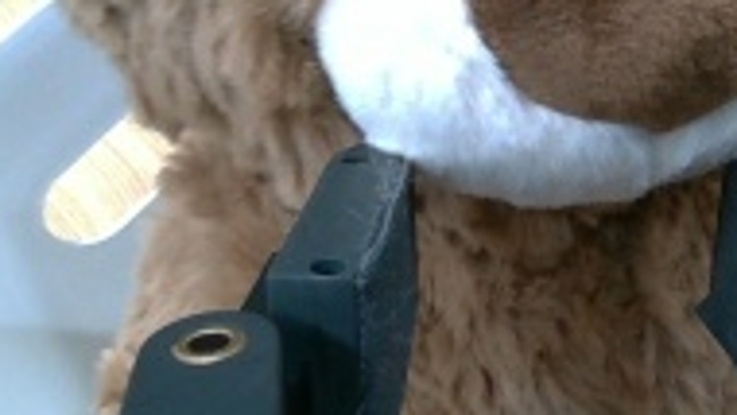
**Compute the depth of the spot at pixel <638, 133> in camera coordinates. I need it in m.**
0.084 meters or so.

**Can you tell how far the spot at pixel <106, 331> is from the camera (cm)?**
Its depth is about 25.0 centimeters.

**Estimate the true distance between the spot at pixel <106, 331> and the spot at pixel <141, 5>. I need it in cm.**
Close to 16.1 centimeters.

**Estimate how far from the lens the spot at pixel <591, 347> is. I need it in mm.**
It's about 126 millimeters away.

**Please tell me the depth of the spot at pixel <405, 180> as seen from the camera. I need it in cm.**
The camera is 8.8 centimeters from the spot at pixel <405, 180>.

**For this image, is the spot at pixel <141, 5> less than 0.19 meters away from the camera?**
yes

